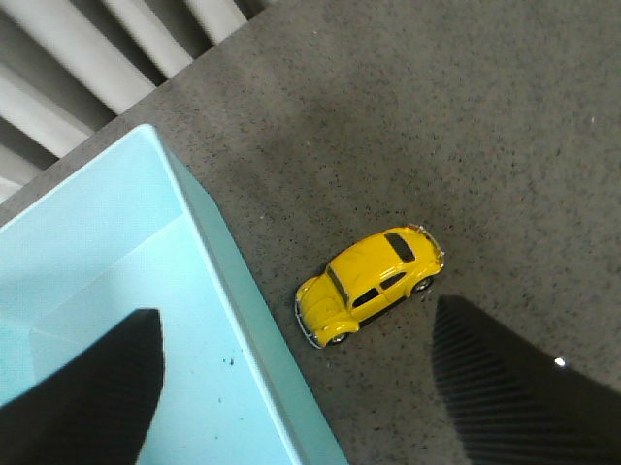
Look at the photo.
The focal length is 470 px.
Quick one: depth of the spot at column 157, row 350? Tell me briefly.
=> Close to 10 centimetres.
I'm wondering how far the spot at column 559, row 371 is from the spot at column 468, row 46. Answer in a sentence.
=> It comes to 39 centimetres.
Please compute the straight-line distance between the spot at column 343, row 384 and the spot at column 157, row 350. Tell me briefly.
=> Approximately 24 centimetres.
Depth check: which is nearer the camera, the spot at column 472, row 310 or the spot at column 446, row 57? Answer in a sentence.
=> The spot at column 472, row 310 sits closer.
Quick one: depth of the spot at column 343, row 384? Tell me briefly.
=> 33 centimetres.
I'd like to know how much farther the spot at column 468, row 46 is than the spot at column 559, row 371 from where the camera is. Tell me briefly.
=> Roughly 34 centimetres.
Let me know the depth of the spot at column 127, row 171. Answer in a sentence.
=> I'd estimate 40 centimetres.
